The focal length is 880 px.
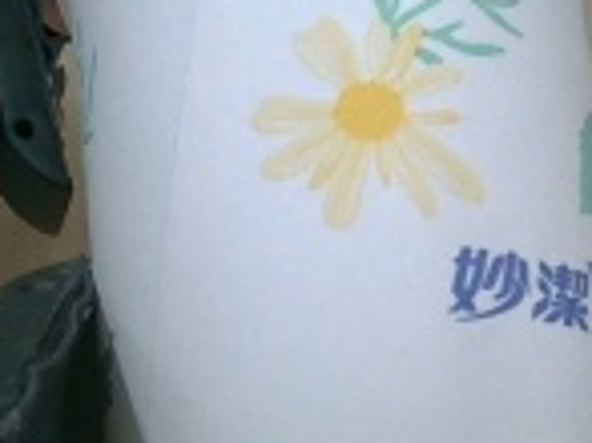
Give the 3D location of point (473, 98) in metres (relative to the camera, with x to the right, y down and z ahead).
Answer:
(0.016, -0.011, 0.079)

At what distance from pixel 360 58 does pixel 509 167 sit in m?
0.016

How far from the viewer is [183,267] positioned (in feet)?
0.259

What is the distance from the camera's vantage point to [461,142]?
0.255 feet

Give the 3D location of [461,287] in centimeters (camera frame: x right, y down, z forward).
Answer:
(1.4, 0.6, 7.4)

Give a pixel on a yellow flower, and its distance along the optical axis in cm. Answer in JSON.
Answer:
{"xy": [368, 110], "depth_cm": 7.7}

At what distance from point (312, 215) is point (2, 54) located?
9.3 centimetres

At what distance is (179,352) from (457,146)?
3.0 centimetres

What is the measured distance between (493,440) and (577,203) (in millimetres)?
25

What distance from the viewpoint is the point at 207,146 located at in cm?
8.0

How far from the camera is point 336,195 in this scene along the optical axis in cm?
7.6

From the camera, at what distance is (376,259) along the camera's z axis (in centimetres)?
7.4

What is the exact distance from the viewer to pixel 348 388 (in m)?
0.071

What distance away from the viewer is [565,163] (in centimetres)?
8.2

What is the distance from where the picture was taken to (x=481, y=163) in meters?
0.078
